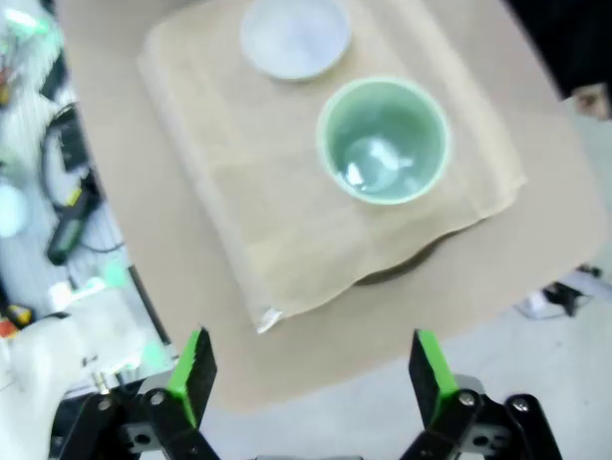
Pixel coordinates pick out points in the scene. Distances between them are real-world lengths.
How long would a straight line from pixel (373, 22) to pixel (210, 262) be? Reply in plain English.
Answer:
The estimated distance from pixel (210, 262) to pixel (373, 22) is 34.9 centimeters.
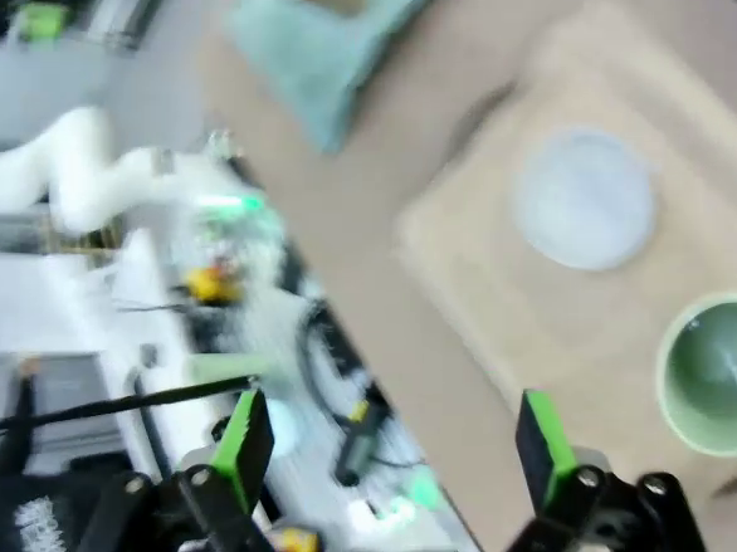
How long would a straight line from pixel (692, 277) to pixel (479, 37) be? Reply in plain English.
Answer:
The estimated distance from pixel (479, 37) to pixel (692, 277) is 33.4 centimeters.
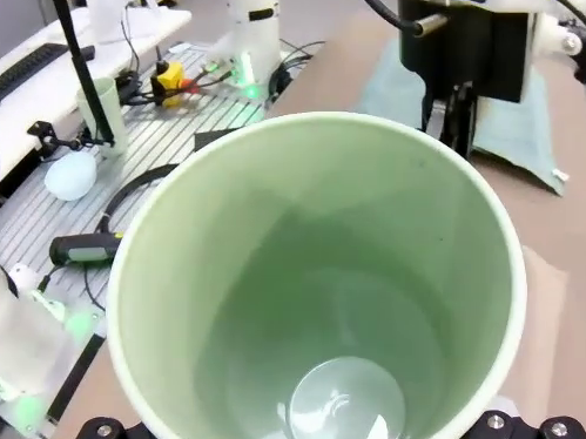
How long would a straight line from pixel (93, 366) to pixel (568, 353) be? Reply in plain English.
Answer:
The estimated distance from pixel (568, 353) to pixel (93, 366) is 54.3 centimeters.
